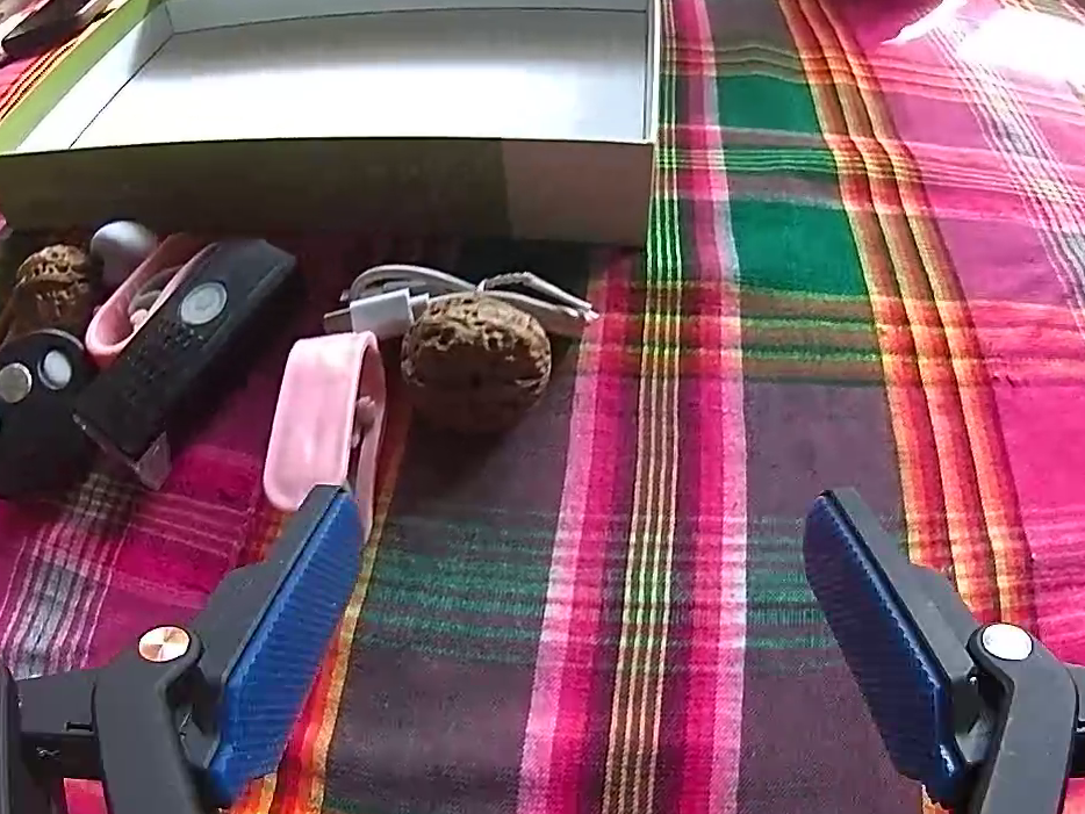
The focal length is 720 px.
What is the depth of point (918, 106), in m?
0.25
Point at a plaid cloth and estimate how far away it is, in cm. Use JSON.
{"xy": [584, 783], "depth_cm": 10.8}
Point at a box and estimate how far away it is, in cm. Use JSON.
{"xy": [468, 86], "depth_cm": 25.0}
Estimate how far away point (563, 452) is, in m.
0.15
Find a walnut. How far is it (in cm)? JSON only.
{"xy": [475, 358], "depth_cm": 14.1}
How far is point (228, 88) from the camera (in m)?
0.26
